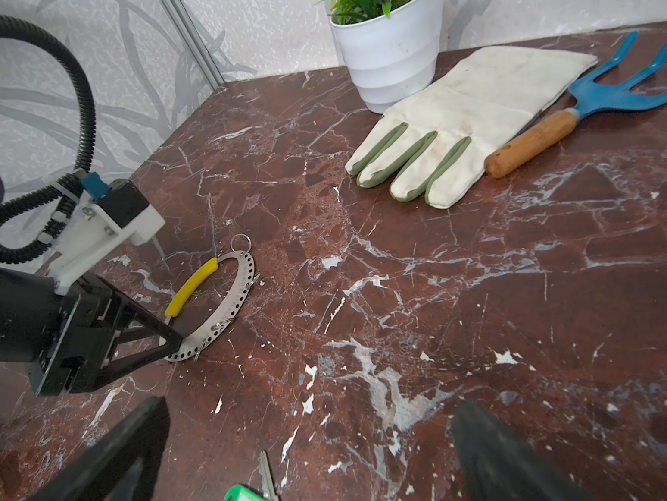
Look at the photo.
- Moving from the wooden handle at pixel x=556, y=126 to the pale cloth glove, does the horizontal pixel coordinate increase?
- no
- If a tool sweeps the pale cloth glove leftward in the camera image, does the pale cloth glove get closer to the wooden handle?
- no
